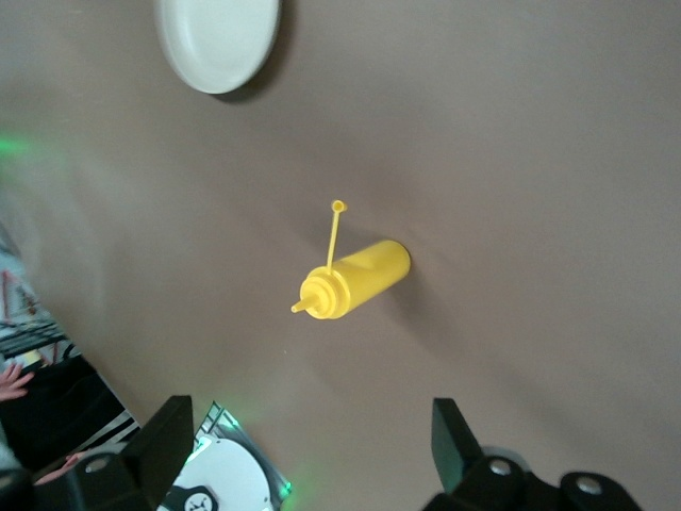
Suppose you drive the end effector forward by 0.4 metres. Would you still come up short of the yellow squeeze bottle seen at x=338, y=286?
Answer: Nope
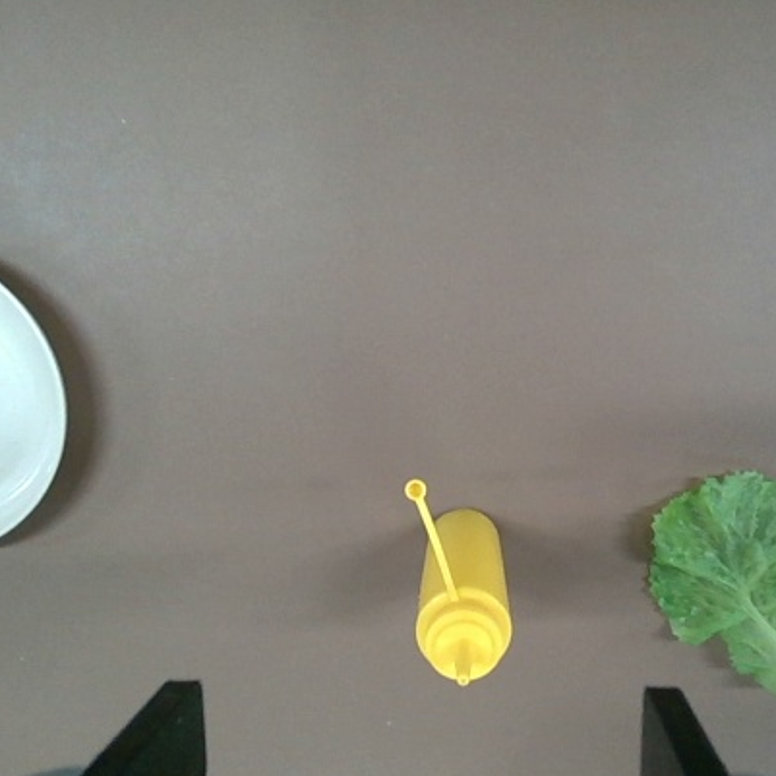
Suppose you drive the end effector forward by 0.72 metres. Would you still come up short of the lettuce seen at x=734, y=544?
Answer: Nope
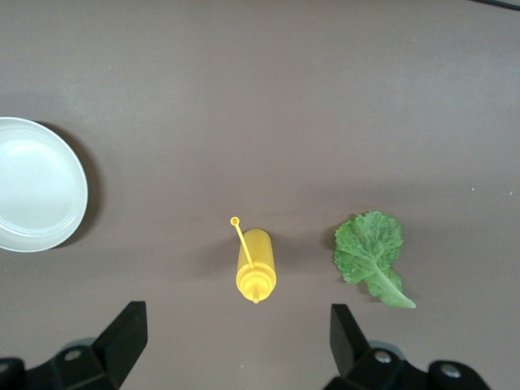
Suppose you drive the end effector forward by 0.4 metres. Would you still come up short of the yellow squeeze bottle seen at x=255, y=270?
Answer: Nope
